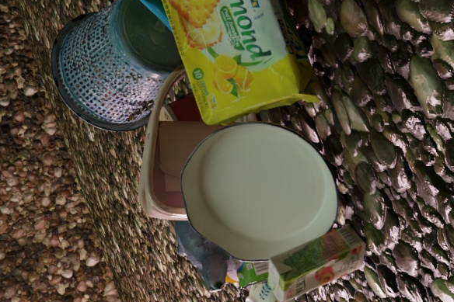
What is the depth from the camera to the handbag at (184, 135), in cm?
103.9
